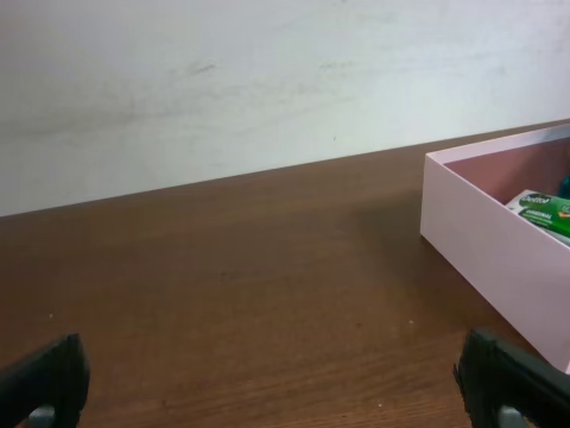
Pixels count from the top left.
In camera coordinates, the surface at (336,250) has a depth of 41.6 cm.
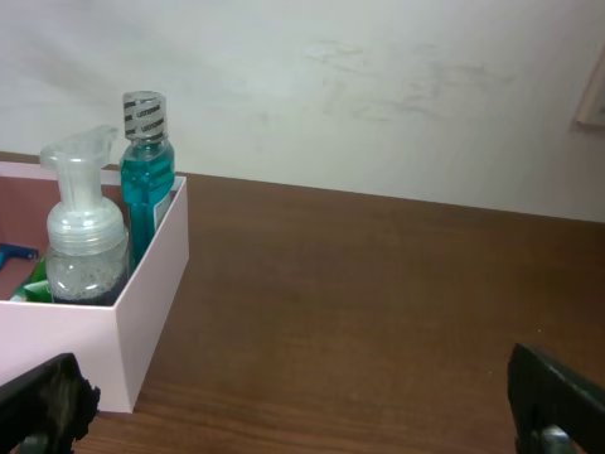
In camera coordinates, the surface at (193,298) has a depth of 37.4 cm.
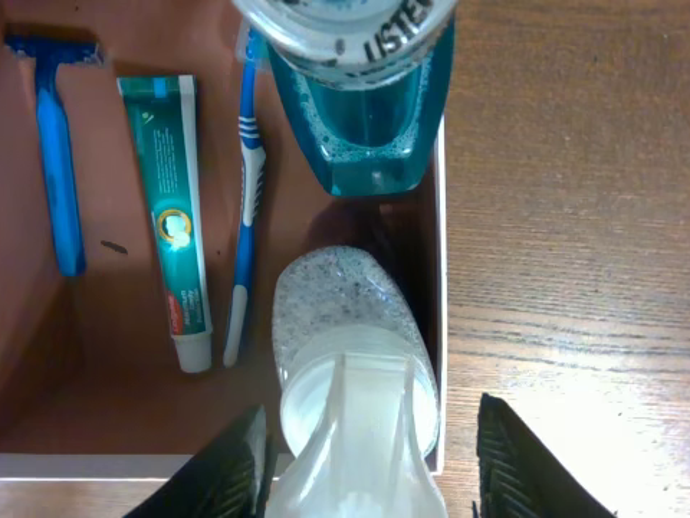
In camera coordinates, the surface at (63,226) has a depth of 23.7 cm.
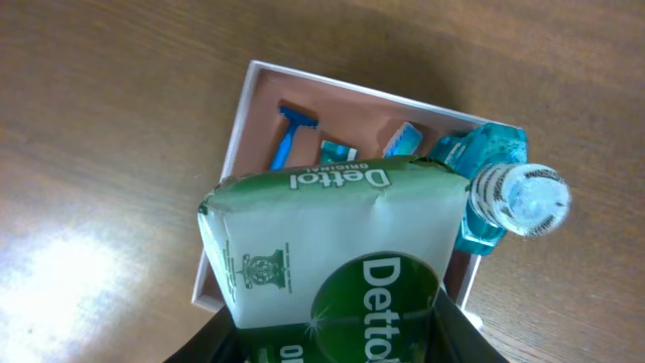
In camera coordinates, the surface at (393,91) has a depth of 31.3 cm.
